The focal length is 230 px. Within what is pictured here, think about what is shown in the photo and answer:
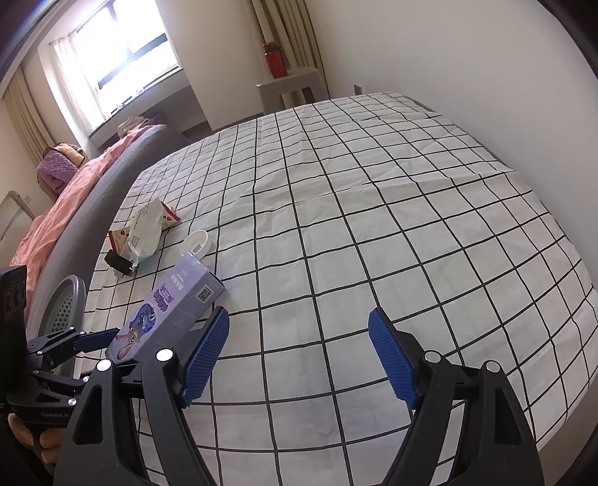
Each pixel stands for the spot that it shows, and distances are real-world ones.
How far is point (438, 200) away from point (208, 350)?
9.56 inches

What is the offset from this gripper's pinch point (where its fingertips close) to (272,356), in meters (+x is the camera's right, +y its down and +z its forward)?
(-0.021, 0.043, 0.029)

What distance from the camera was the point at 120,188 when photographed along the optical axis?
0.605m

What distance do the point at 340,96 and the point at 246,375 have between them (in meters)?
1.602

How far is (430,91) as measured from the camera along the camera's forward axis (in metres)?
0.438

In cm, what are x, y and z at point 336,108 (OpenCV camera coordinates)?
(8.1, -30.9, 42.5)

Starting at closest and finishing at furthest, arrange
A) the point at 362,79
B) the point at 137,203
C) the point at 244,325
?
the point at 244,325 < the point at 137,203 < the point at 362,79

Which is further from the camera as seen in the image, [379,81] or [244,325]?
[379,81]

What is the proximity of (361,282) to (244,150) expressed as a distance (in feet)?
1.088

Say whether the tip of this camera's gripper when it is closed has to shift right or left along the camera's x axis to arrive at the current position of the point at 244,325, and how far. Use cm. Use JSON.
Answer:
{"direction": "left", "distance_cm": 4.7}

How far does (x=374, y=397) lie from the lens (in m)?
0.123

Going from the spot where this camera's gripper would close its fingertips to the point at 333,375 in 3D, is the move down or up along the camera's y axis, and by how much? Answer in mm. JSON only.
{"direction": "down", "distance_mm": 49}

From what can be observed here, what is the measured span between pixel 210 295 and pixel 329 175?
0.194m

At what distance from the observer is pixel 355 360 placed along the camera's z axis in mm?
143

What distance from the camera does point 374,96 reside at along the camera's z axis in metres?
0.442

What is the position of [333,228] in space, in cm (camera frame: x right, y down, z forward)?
(3.3, -2.2, 22.0)

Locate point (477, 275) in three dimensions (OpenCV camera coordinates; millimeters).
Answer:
(150, 21, 150)

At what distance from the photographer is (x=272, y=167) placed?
1.042ft

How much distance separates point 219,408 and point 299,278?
12.8 centimetres

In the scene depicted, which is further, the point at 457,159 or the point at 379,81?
the point at 379,81

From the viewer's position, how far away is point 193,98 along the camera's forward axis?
1.732 meters

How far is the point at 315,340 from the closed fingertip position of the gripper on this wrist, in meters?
0.043

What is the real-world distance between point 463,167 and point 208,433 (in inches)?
15.40

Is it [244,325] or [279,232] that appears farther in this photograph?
[279,232]

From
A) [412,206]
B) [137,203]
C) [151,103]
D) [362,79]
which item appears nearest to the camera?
[412,206]

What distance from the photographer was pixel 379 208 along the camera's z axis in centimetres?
22.1

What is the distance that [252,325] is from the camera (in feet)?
0.585
